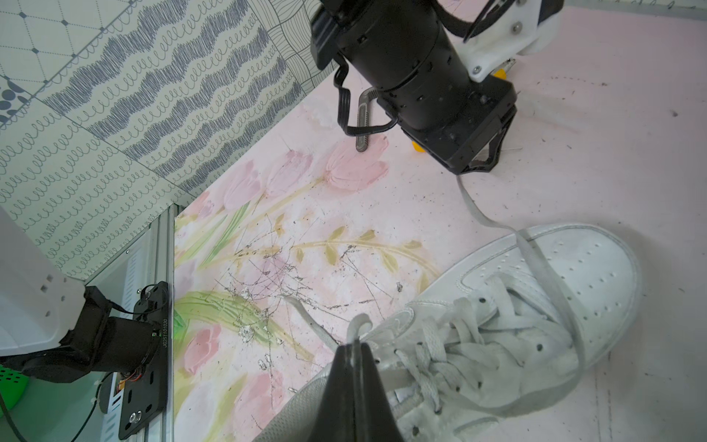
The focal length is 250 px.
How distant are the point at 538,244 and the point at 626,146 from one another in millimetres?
145

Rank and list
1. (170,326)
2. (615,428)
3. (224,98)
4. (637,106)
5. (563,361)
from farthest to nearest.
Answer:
1. (224,98)
2. (170,326)
3. (637,106)
4. (615,428)
5. (563,361)

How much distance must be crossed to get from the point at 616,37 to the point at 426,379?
1.298 feet

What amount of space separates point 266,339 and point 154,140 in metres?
0.44

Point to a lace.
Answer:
(354, 328)

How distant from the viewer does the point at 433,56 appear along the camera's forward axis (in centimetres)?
16.1

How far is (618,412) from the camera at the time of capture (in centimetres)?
15.7

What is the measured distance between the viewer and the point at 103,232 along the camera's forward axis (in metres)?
0.55

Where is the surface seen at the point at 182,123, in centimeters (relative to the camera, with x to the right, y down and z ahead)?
(-33.7, -17.2, 49.6)

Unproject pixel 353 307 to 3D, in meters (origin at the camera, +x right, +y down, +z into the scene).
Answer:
(0.004, 0.092, 0.269)

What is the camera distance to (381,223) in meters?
0.30

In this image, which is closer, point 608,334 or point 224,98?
point 608,334

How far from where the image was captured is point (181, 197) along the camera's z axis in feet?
1.92

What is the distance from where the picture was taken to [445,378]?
0.12 m

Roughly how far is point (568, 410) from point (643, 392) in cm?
4.4

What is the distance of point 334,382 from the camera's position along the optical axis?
0.07m

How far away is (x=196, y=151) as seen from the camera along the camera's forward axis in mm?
539

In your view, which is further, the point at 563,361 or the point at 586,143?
the point at 586,143
